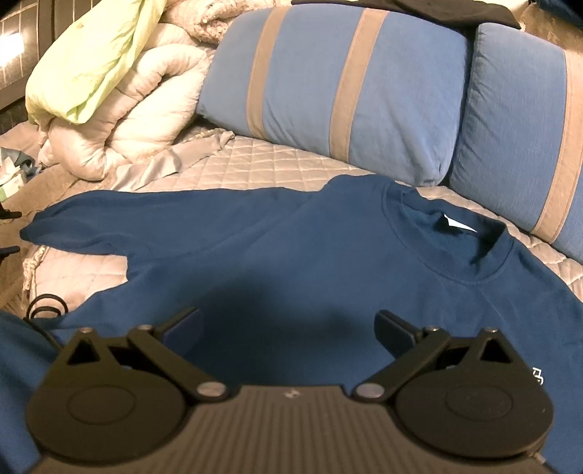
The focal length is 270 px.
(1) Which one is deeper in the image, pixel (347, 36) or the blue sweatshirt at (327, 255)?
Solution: Pixel (347, 36), by depth.
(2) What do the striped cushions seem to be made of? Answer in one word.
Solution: Fabric
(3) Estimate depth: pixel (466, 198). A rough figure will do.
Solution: That's 37 cm.
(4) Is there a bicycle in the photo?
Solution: No, there is no bicycle in the photo.
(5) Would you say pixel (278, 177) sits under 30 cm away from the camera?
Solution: no
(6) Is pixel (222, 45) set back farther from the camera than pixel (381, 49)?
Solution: yes
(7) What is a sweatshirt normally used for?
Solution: It is worn on the upper body to keep a person warm.
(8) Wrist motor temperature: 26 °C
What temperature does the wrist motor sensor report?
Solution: The wrist motor sensor reports 26 °C.
